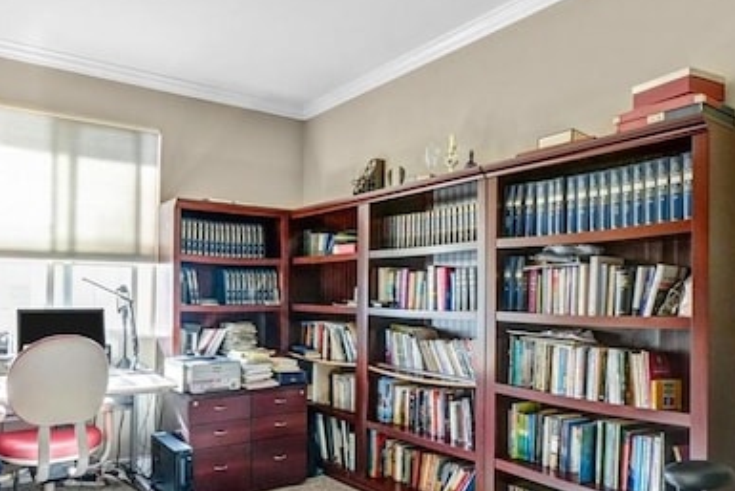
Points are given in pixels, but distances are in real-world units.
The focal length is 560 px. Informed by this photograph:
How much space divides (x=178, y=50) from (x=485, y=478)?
2911mm

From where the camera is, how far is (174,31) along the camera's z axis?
10.3ft

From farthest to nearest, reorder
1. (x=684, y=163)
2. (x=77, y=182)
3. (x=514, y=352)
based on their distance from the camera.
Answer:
(x=77, y=182) → (x=514, y=352) → (x=684, y=163)

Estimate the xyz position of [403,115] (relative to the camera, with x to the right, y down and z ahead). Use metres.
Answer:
(0.20, -0.80, 3.73)

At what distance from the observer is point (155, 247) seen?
363cm

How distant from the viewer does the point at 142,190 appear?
11.9 ft

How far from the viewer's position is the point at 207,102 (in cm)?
400

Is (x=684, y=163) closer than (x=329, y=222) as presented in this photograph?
Yes

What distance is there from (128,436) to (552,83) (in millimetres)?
3200

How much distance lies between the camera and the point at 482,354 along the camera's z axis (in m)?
2.75

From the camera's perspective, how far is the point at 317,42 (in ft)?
11.2

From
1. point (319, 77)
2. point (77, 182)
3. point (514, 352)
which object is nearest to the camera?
point (514, 352)

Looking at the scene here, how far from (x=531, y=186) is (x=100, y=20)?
7.79ft

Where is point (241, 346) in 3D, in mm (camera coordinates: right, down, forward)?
(-834, 665, 3558)

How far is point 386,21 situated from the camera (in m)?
3.22

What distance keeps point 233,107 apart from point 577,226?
8.59ft

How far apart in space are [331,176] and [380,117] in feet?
2.05

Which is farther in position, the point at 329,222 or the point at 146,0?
the point at 329,222

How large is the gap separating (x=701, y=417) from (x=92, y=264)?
320 centimetres

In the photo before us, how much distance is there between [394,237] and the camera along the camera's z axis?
135 inches

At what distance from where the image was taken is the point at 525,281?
2.75m

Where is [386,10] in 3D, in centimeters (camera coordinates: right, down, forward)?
(7, -120, 310)

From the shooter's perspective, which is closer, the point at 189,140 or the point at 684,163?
the point at 684,163
